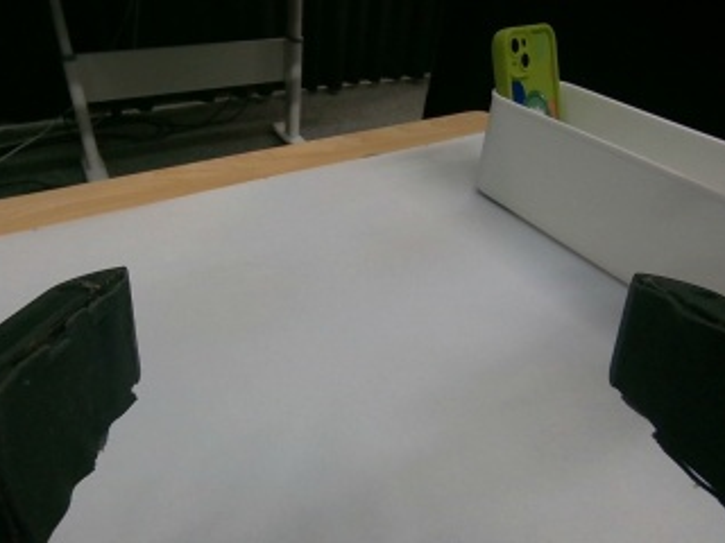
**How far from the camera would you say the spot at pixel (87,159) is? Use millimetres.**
1597

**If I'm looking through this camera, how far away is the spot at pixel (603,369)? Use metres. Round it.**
0.32

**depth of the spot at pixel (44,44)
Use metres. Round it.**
1.76

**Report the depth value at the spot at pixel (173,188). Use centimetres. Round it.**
47

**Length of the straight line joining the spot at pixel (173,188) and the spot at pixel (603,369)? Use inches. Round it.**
16

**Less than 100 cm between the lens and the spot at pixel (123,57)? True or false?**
False.

